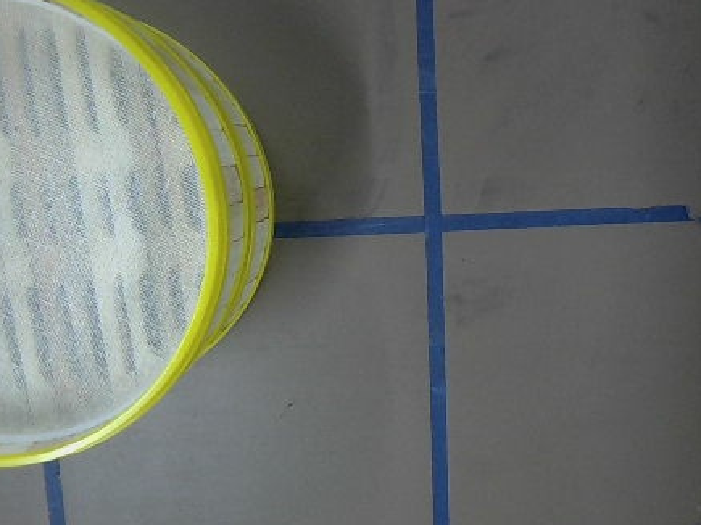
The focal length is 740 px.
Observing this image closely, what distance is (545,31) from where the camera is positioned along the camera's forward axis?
0.420 meters

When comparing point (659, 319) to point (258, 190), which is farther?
point (659, 319)

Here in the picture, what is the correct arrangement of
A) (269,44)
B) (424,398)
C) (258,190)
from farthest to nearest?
(424,398) → (269,44) → (258,190)

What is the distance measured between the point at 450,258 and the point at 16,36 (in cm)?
25.2

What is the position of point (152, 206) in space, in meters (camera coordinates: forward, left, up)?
(0.362, 0.094, 0.026)

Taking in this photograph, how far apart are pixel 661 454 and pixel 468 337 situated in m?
0.145

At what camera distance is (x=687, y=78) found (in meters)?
0.419

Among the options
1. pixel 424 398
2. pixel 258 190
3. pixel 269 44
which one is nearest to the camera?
pixel 258 190

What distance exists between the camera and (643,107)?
0.423 meters

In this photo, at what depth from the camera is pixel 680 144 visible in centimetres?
42.5

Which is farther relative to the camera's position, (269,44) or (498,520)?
(498,520)

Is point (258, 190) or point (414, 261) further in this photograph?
point (414, 261)

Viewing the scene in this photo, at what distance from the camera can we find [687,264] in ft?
1.429

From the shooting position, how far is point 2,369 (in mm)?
381

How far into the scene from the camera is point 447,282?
0.447 meters

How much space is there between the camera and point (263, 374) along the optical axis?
464 millimetres

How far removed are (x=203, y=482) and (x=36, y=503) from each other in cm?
10.8

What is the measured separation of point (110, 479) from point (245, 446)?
8.9 centimetres

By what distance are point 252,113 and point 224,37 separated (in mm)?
45

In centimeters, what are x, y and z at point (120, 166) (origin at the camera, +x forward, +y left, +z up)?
(36.1, 10.8, 4.5)

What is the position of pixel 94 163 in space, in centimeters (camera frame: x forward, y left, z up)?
(36.2, 12.1, 4.7)

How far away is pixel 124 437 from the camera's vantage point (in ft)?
1.564

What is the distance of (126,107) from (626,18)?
0.276m
